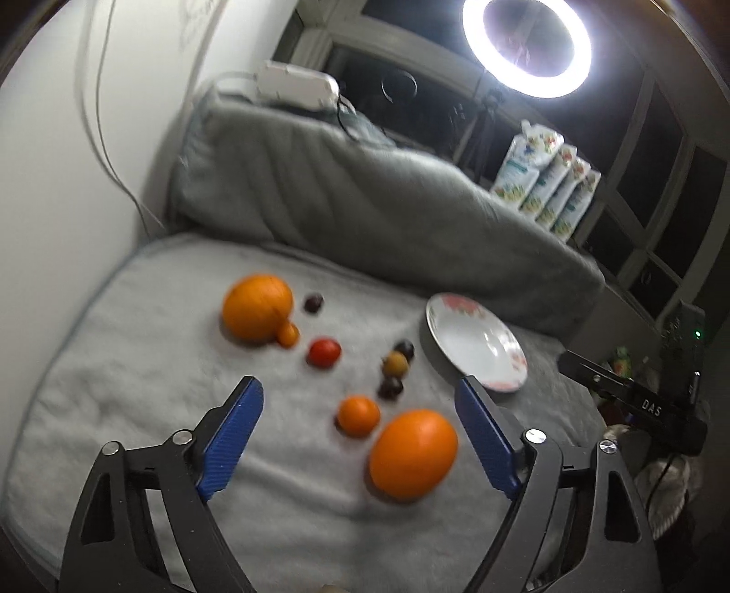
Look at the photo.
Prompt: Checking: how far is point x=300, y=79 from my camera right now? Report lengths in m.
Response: 0.282 m

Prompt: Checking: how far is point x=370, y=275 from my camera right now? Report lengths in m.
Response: 0.432 m

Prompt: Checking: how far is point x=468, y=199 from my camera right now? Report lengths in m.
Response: 0.354 m

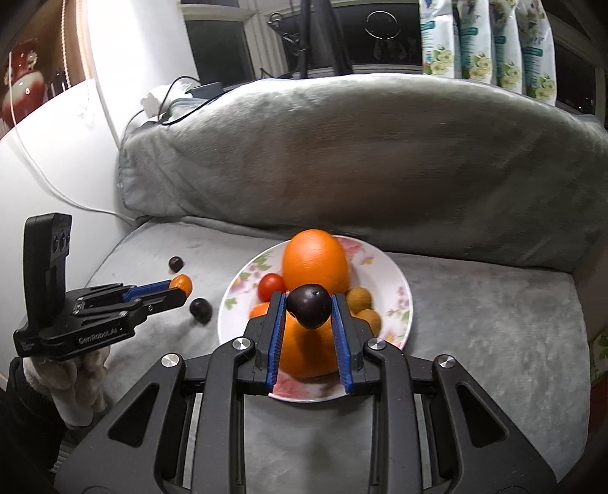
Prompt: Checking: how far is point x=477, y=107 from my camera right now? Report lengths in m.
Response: 0.134 m

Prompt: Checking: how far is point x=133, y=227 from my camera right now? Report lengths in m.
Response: 0.441 m

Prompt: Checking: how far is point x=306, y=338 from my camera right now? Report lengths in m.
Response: 0.136 m

